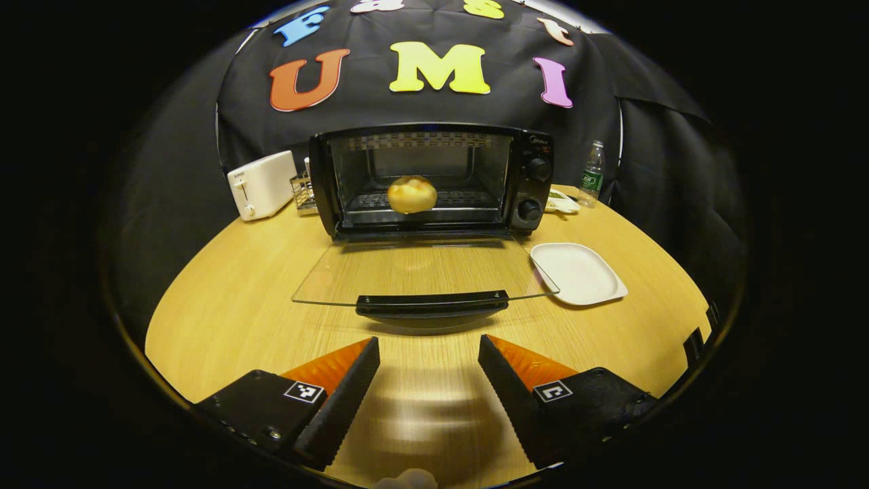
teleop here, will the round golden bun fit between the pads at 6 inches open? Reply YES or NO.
YES
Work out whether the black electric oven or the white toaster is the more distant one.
the white toaster
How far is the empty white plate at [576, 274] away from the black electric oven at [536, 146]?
8.0 inches
